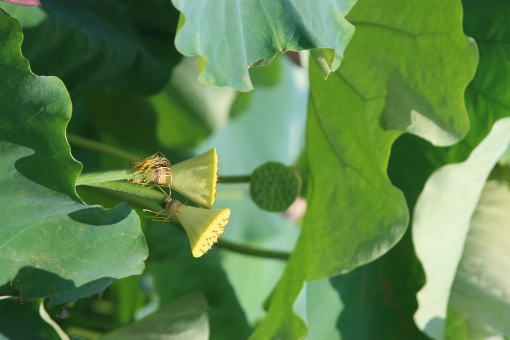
[request] The round green seed pod at (274, 186) is how far from the camera?
[reply] 0.902 m
[request] What distance is the yellow lotus seed pod at (199, 225) from the camera at?
[reply] 0.634 m
[request] Pixel (496, 278) or pixel (36, 192), farther from camera?
[reply] pixel (496, 278)
